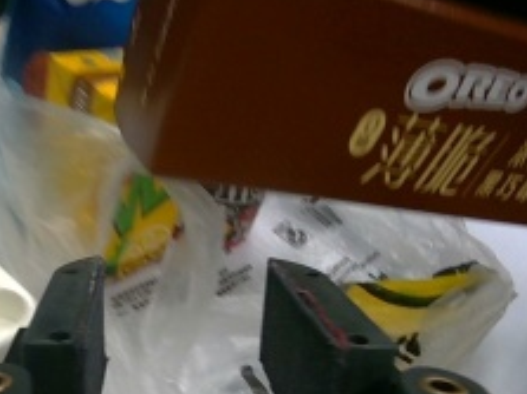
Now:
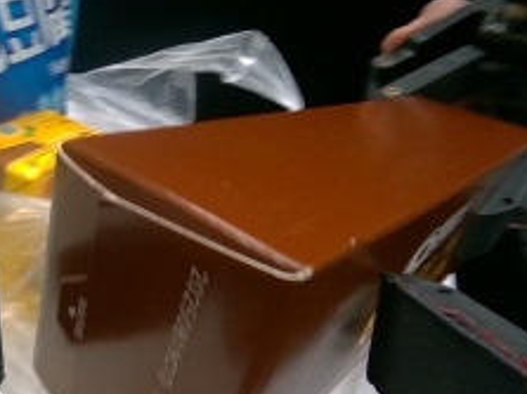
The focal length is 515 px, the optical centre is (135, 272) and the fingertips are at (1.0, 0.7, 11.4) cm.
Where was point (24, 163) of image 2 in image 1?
[114, 88]
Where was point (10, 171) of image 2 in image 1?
[100, 91]
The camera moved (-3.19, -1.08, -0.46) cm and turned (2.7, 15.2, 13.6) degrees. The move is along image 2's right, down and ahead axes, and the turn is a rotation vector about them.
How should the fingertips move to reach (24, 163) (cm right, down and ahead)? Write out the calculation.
Same point in image 1: (114, 88)
Lens distortion: small
Without the rotation = (114, 88) rotated by (-2.7, -15.2, -13.6) degrees = (-68, 132)
Disparity in x = -68 - 24 = -92 px
Pixels from centre = -68 - 135 = -203 px
Depth = (focal length · move right - pixels from centre · move ahead) / disparity = (515 · (-3.19) - (-203) · (-0.46)) / (-92) = (-1642.85 - 93.38) / (-92) = -1736.23 / (-92) = 18.9 cm
Right of the camera = (x - centre x) · depth / focal length = (24 - 135) · 18.9 / 515 = -4.1 cm
Down from the camera = (y - centre y) · depth / focal length = (163 - 272) · 18.9 / 515 = -4.0 cm
Offset = (right, down, depth) - fingertips = (-4.1, -4.0, 18.9) - (1.0, 0.7, 11.4) = (-5.1, -4.7, 7.5) cm
Would the fingertips close on that exact spot? no
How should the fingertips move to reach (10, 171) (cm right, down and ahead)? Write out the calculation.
Same point in image 1: (100, 91)
Lens distortion: small
Without the rotation = (100, 91) rotated by (-2.7, -15.2, -13.6) degrees = (-82, 137)
Disparity in x = -82 - 10 = -92 px
Pixels from centre = -82 - 135 = -217 px
Depth = (focal length · move right - pixels from centre · move ahead) / disparity = (515 · (-3.19) - (-217) · (-0.46)) / (-92) = (-1642.85 - 99.82) / (-92) = -1742.67 / (-92) = 18.9 cm
Right of the camera = (x - centre x) · depth / focal length = (10 - 135) · 18.9 / 515 = -4.6 cm
Down from the camera = (y - centre y) · depth / focal length = (171 - 272) · 18.9 / 515 = -3.7 cm
Offset = (right, down, depth) - fingertips = (-4.6, -3.7, 18.9) - (1.0, 0.7, 11.4) = (-5.6, -4.4, 7.5) cm
Would the fingertips close on that exact spot? no
